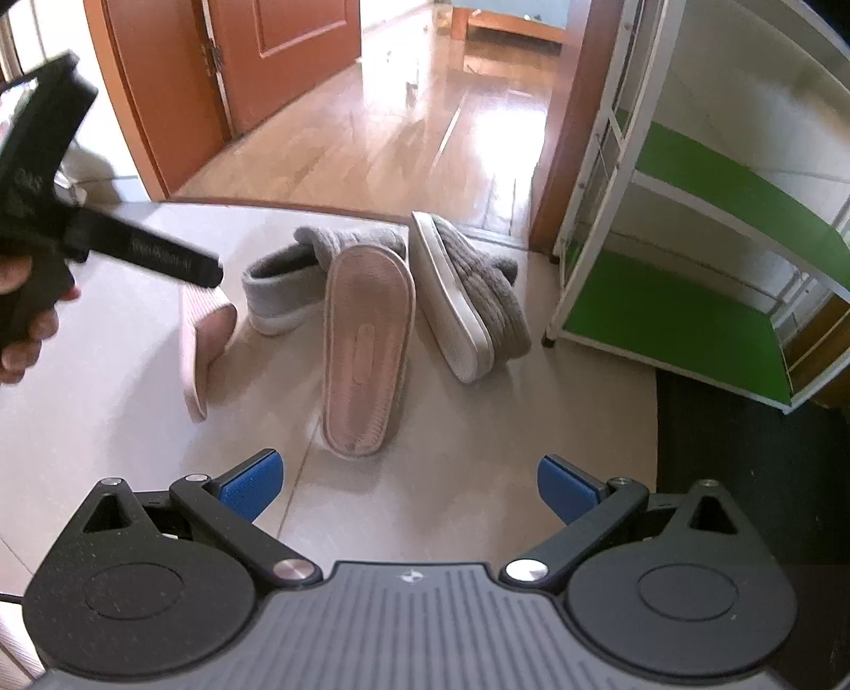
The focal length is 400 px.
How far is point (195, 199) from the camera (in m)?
0.682
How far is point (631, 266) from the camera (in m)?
0.564
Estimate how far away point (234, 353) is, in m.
0.497
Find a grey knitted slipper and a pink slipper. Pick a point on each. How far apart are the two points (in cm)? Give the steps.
Grey knitted slipper: pixel (470, 305), depth ≈ 44.7 cm
Pink slipper: pixel (370, 300), depth ≈ 45.2 cm
Gap across the image ≈ 11.5 cm
Depth gap = 45.2 - 44.7 = 0.5 cm
Distance = sqrt(gap across the image^2 + depth gap^2) = sqrt(11.5^2 + 0.5^2) = 11.5 cm
